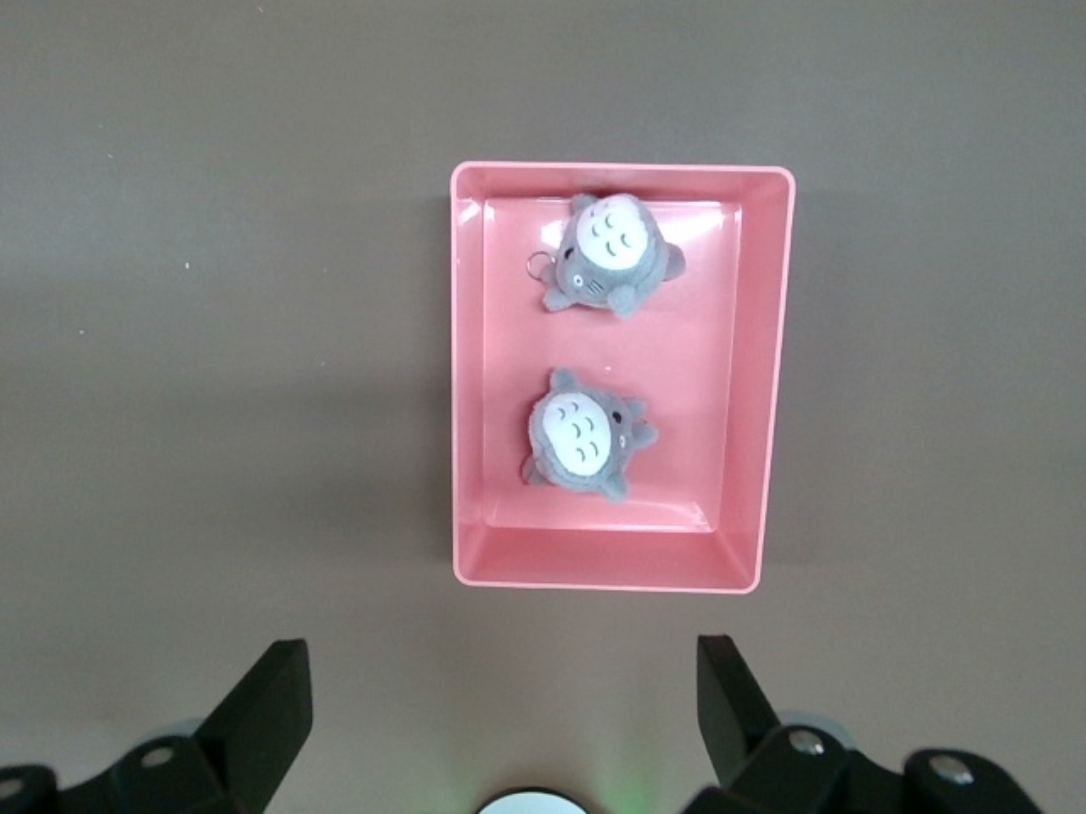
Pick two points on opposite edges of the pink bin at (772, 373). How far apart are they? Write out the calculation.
True size ≈ 32.5 cm
Opposite edges: (612, 589), (622, 165)
Apparent size = sqrt((622 - 612)^2 + (589 - 165)^2) = 424 px
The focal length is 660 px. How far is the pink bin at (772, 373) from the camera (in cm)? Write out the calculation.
Distance from the camera = focal length * true size / apparent size = 660 * 32.5 / 424 = 50.6 cm
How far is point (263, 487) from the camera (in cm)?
61.8
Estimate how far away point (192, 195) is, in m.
0.567
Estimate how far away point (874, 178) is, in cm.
54.2
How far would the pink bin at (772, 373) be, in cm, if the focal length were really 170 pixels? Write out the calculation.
Distance from the camera = focal length * true size / apparent size = 170 * 32.5 / 424 = 13.0 cm
